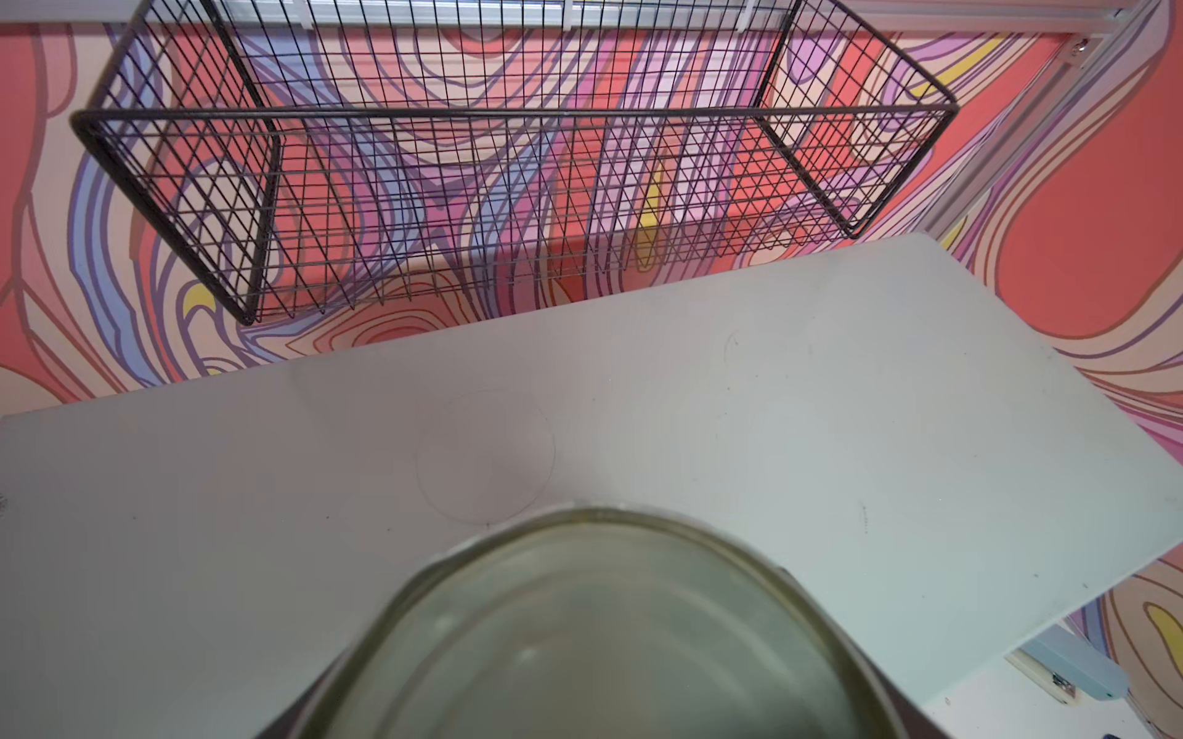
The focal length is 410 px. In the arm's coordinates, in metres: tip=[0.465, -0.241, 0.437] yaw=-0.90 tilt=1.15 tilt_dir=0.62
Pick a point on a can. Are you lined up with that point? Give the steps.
Can: at (548, 629)
Going straight down, the gripper lands at: (567, 645)
Error right in the picture ≈ -0.011 m
Error up in the picture ≈ -0.007 m, after correcting for the viewing angle (in raw pixels, the point is above the landing spot)
Picture right, in the arm's axes = (cos(yaw), sin(yaw)) = (cos(-0.90), sin(-0.90)) = (0.622, -0.783)
Picture up, in the arm's axes = (-sin(yaw), cos(yaw)) = (0.783, 0.622)
Move = error right * picture right + error up * picture up = -0.011 * (0.622, -0.783) + (-0.007) * (0.783, 0.622) = (-0.012, 0.004) m
New position = tip + move = (0.465, -0.241) + (-0.012, 0.004) = (0.453, -0.237) m
Length of the move = sqrt((-0.012)^2 + 0.004^2) = 0.013 m
Lined up (within 0.02 m)? 0.013 < 0.02, so yes
